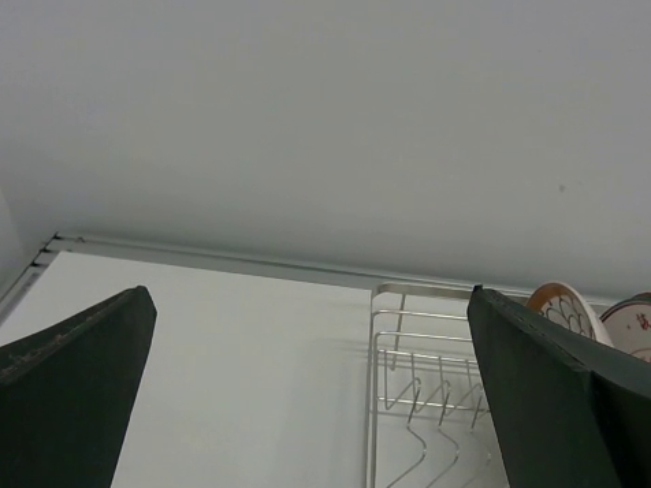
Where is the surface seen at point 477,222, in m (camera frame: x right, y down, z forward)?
(0.202, -0.029, 0.706)

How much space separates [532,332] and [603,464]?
0.031m

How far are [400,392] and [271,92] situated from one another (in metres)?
0.374

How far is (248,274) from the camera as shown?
0.731m

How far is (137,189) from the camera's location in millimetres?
738

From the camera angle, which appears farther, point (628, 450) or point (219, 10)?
point (219, 10)

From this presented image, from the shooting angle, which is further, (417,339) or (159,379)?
(417,339)

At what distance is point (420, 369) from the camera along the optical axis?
23.71 inches

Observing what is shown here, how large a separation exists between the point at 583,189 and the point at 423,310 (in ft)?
0.821

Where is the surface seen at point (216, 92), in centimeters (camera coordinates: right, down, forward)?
(-13.0, -18.2, 64.1)

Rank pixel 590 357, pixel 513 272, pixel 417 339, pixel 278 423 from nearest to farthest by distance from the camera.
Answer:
pixel 590 357, pixel 278 423, pixel 417 339, pixel 513 272

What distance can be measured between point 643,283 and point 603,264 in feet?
0.223

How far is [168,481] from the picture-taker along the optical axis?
1.588 feet

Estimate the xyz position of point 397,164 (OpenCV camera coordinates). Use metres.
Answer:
(0.090, -0.100, 0.671)

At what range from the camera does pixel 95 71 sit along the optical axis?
0.644m

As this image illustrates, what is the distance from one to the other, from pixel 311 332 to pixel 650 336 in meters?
0.350

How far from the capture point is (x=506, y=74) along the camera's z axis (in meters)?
0.588

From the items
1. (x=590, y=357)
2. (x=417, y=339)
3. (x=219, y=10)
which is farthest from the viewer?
(x=417, y=339)

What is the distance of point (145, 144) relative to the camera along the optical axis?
0.695 metres

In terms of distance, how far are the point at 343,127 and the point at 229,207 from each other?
0.200 m

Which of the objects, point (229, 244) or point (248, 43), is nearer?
point (248, 43)

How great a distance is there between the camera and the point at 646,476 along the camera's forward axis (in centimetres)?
6.7

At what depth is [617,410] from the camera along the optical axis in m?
0.073
